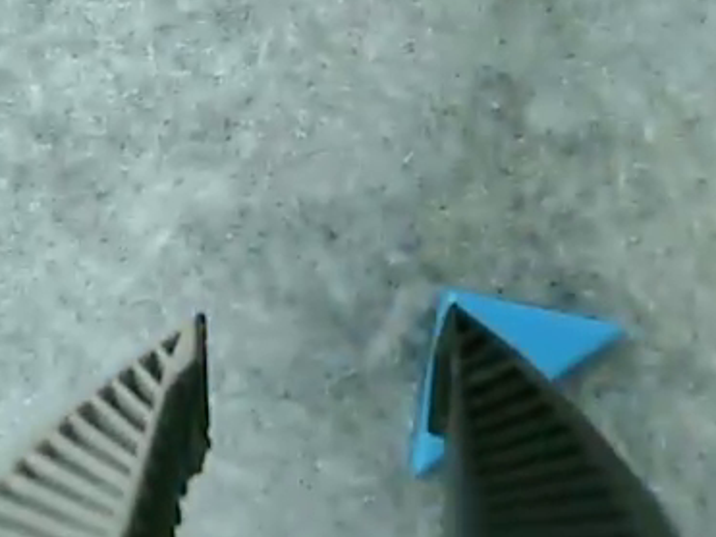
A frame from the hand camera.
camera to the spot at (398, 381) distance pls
Approximately 17.2 cm

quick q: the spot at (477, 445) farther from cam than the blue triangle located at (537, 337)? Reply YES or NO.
NO

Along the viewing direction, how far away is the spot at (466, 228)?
Approximately 17.7 cm

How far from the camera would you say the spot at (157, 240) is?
Approximately 17.5 cm

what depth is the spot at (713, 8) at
Approximately 18.5 cm

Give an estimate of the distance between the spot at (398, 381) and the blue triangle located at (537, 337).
Approximately 2.8 cm

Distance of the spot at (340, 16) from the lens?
Approximately 18.3 cm

